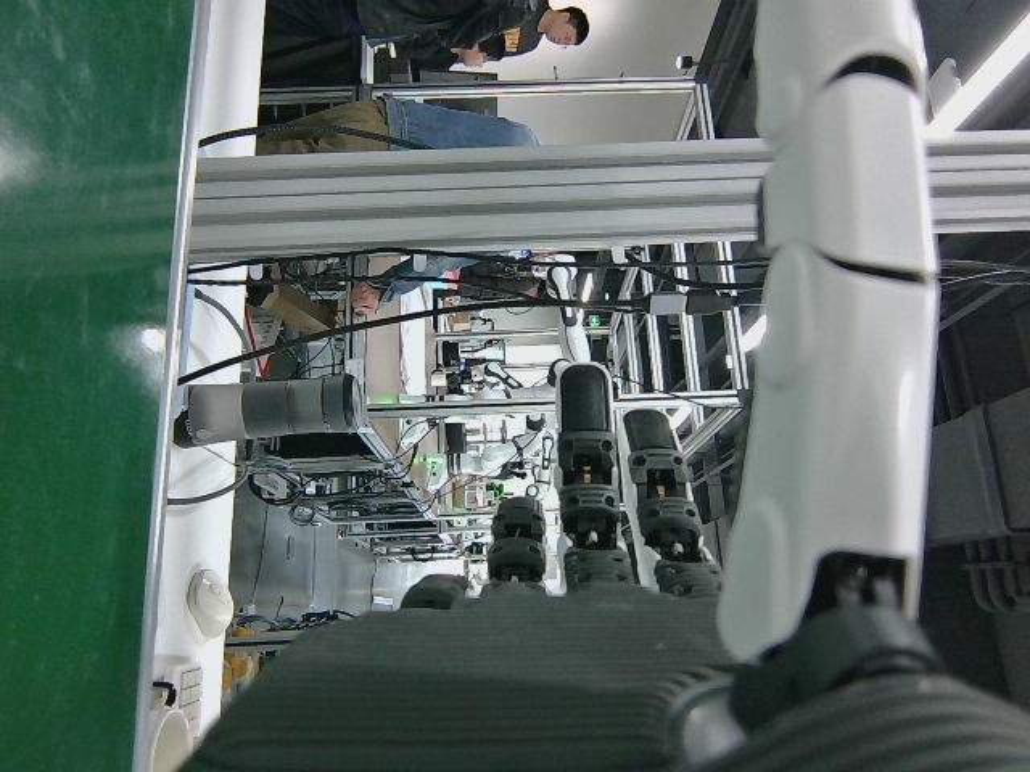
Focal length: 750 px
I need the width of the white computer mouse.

It's about 5.8 cm across.

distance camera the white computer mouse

That's 94.8 cm.

